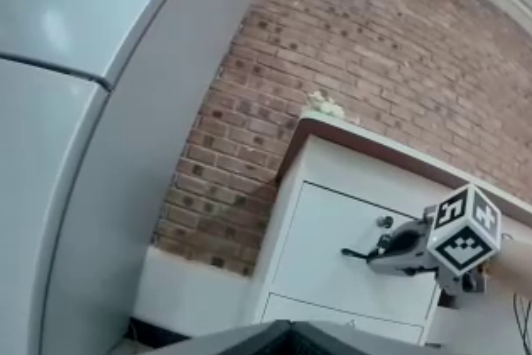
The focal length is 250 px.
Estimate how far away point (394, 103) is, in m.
1.074
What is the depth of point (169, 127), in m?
0.675
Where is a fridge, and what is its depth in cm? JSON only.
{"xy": [76, 75], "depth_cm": 30.4}
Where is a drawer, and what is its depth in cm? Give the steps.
Position in the image: (328, 222)
Edges: (346, 311), (377, 207)
Apparent span = sqrt((377 - 346)^2 + (311 - 207)^2) = 109 px
Actual span ≈ 18.7 cm
Distance from the camera = focal length * actual span / apparent span = 250 * 18.7 / 109 = 42.9 cm
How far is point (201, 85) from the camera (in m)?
0.798
